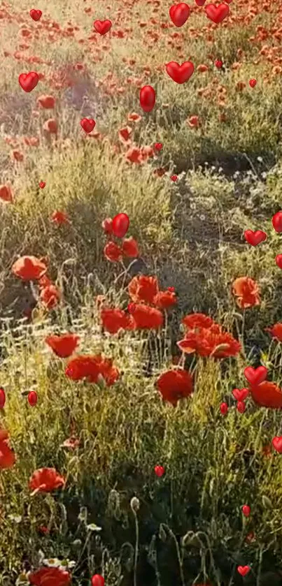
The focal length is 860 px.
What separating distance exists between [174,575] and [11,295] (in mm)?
1829

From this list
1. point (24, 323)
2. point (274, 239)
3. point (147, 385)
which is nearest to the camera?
point (147, 385)

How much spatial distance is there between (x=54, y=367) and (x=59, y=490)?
470 mm

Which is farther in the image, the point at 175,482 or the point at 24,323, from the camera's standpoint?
the point at 24,323

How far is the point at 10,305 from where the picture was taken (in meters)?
3.54

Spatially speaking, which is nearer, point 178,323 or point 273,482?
point 273,482

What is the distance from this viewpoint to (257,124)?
233 inches

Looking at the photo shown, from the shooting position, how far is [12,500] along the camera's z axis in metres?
2.23

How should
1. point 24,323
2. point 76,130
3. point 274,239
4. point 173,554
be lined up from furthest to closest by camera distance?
point 76,130
point 274,239
point 24,323
point 173,554

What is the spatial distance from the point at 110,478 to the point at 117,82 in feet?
14.9

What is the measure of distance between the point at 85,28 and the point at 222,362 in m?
6.16

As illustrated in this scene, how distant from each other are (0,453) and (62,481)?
156 millimetres

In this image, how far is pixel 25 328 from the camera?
346 centimetres

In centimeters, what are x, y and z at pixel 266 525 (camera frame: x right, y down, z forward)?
(31, 59, 216)

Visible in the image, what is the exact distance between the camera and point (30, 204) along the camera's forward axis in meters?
4.04

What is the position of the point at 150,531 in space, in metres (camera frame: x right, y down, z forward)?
(0.02, 0.61, 2.20)

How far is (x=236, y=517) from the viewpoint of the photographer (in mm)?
2213

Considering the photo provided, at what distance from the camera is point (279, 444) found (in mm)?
1941

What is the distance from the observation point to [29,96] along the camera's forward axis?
20.5ft

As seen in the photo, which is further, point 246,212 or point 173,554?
point 246,212

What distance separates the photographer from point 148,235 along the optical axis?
4.20m

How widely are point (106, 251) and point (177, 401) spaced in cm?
93

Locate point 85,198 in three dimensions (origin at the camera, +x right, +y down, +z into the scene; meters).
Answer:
(-0.27, -0.46, 4.14)
